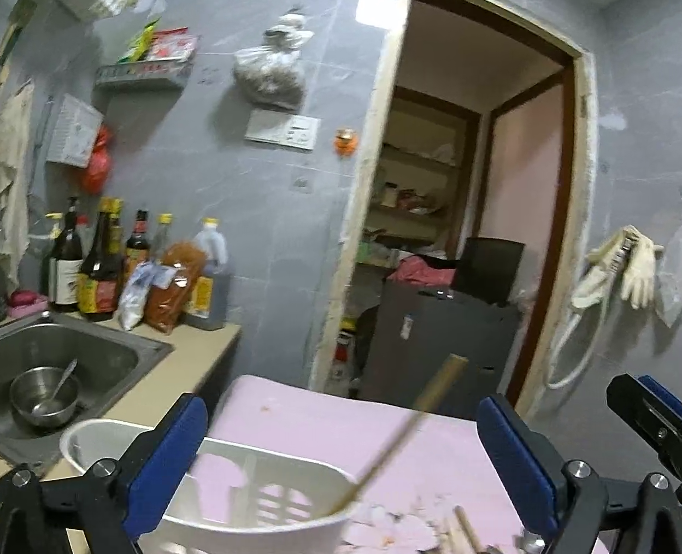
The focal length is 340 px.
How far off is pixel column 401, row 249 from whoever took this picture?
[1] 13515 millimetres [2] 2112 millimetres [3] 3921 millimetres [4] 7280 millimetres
2
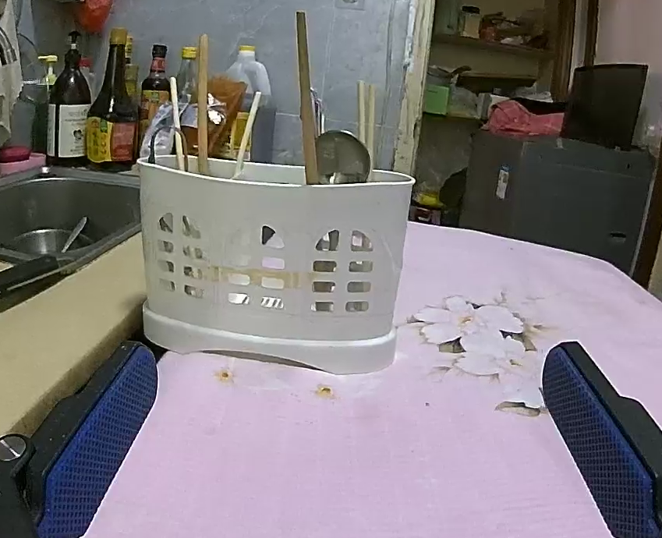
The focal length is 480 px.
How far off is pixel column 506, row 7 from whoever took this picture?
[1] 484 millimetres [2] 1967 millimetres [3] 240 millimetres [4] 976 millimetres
2
